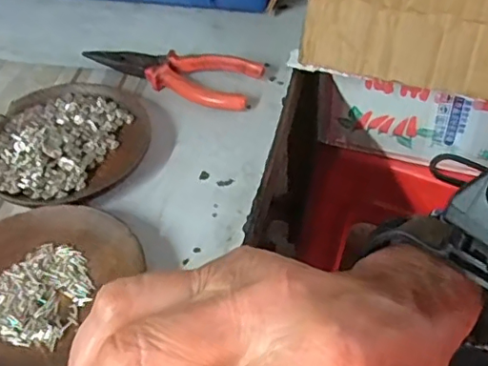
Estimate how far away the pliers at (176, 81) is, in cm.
44.1
